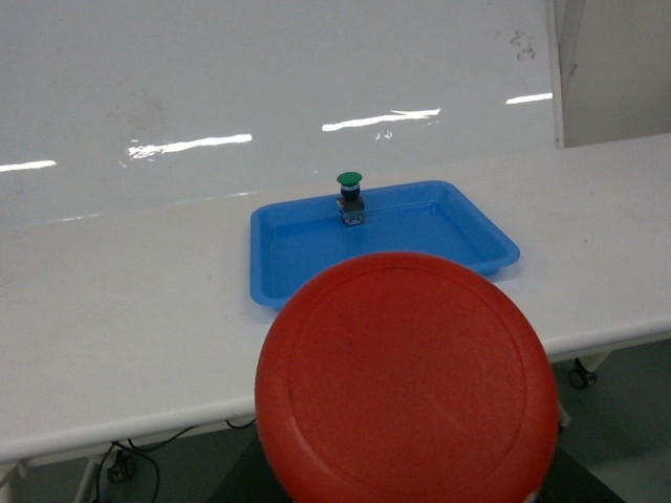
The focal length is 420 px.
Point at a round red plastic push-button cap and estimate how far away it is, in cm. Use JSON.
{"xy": [406, 381], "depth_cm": 7.1}
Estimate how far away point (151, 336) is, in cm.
48.7
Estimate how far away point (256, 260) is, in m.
0.539
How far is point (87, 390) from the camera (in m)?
0.428
